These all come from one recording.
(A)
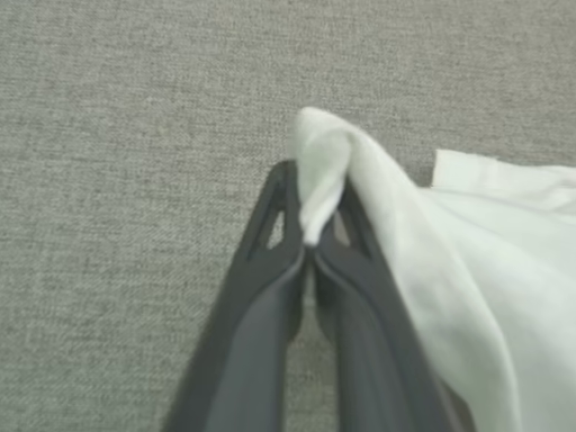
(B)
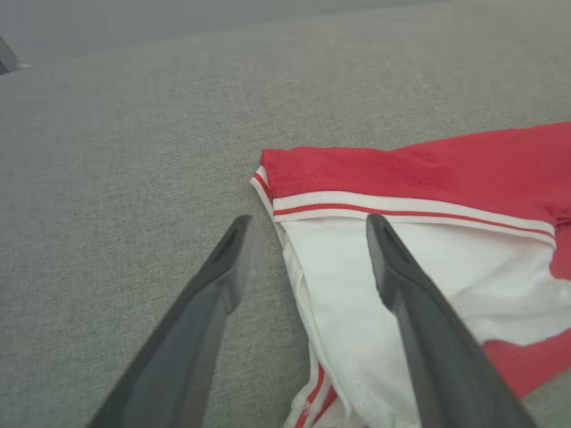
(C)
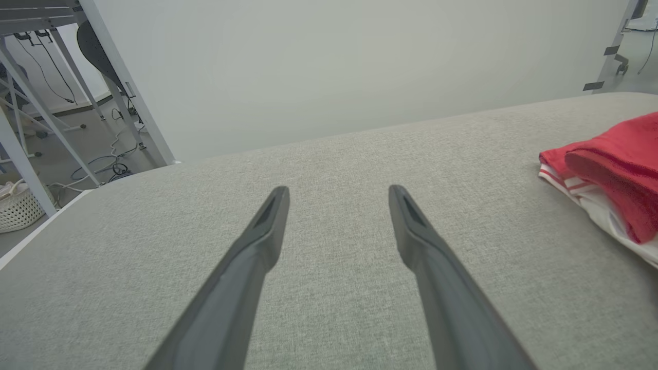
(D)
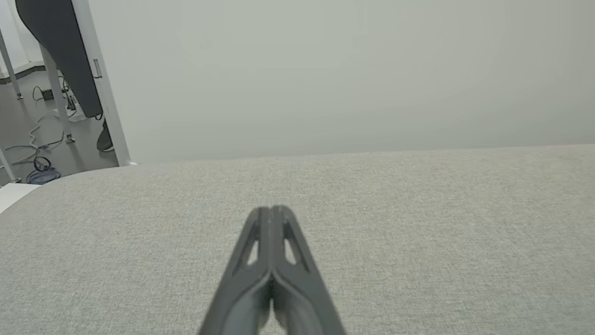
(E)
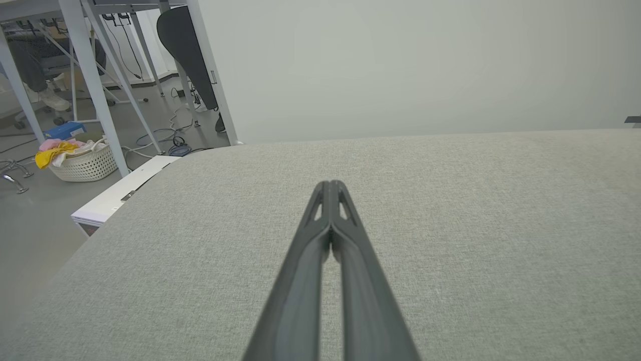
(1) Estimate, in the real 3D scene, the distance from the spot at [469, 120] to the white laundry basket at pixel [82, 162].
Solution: 1.572 meters.
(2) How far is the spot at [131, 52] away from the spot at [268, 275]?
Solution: 2.868 meters.
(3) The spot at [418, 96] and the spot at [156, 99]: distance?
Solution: 2.510 meters.
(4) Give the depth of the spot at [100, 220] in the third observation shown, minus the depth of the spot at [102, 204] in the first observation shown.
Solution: 0.158 meters.
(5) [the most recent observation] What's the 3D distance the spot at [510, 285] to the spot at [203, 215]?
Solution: 0.344 meters.
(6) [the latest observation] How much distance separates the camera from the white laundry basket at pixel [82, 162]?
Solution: 1.079 meters.
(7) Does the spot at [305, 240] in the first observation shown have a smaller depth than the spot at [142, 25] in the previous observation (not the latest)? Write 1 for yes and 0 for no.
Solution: 1
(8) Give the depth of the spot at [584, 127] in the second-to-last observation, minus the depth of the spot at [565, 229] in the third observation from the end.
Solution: 0.558 meters.
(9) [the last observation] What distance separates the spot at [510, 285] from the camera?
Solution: 0.208 meters.
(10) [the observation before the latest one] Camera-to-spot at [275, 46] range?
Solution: 0.659 meters.
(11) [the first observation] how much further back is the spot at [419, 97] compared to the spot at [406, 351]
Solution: 0.109 meters.
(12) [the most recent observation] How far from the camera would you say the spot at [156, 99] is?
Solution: 2.297 meters.
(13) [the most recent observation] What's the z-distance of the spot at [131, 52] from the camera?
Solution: 2.201 meters.
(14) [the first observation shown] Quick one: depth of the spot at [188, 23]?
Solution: 0.183 meters.
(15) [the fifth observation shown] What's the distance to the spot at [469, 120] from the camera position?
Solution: 0.681 meters.
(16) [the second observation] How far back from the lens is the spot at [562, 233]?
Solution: 0.179 meters.
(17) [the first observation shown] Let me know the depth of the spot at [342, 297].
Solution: 0.077 meters.
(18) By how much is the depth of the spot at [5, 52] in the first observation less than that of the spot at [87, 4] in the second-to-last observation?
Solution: 0.447 meters.
